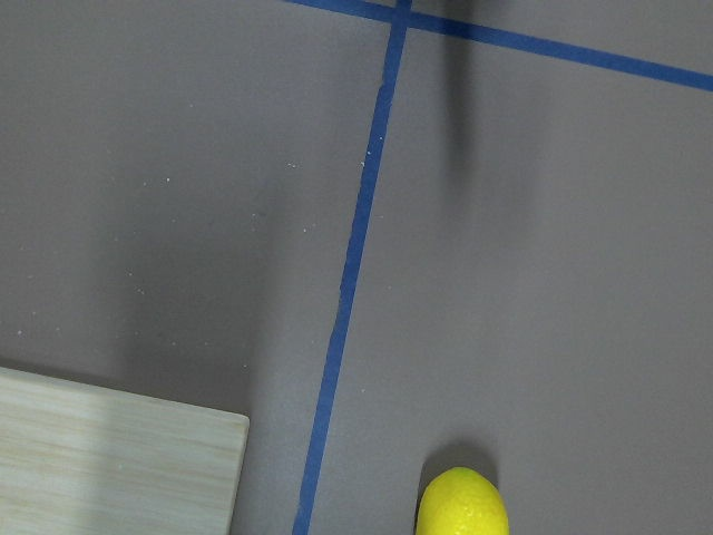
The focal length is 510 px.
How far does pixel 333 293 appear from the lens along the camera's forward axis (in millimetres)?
330

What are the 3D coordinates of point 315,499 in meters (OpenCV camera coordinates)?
(-0.027, 0.151, 0.333)

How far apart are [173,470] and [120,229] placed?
0.154 meters

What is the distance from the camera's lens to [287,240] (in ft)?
1.078

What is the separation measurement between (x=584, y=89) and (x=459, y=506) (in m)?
0.268

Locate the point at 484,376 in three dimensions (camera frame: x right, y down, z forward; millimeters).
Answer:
(82, 71, 334)

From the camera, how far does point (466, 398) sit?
0.334m

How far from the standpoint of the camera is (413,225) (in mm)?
330

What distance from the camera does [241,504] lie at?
33.2 centimetres

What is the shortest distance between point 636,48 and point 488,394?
242mm

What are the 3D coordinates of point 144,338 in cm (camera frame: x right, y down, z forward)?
(-13.6, 4.6, 32.9)

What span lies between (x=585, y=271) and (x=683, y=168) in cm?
9.2

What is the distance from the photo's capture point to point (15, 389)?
12.39 inches

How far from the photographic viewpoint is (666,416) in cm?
33.7

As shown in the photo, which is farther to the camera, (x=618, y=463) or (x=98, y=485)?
(x=618, y=463)

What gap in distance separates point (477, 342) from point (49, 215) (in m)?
0.284

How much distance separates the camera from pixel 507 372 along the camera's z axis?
33.4cm

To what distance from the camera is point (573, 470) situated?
1.104 feet

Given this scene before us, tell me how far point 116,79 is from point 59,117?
43 mm
